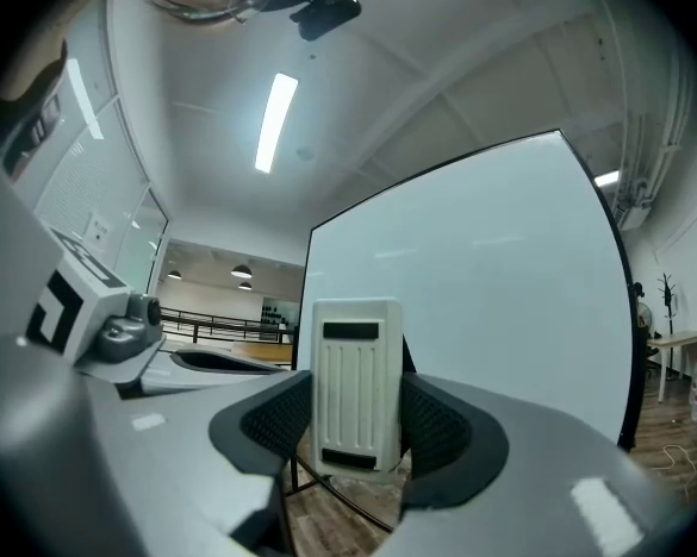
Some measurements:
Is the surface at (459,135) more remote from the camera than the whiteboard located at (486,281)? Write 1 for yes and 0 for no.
1
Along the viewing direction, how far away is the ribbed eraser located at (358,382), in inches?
3.4 in
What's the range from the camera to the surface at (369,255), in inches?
28.5 in
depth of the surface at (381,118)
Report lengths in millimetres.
2007 mm
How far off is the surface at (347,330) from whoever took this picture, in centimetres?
9.5 cm
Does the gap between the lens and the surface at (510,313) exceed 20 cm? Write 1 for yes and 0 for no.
1
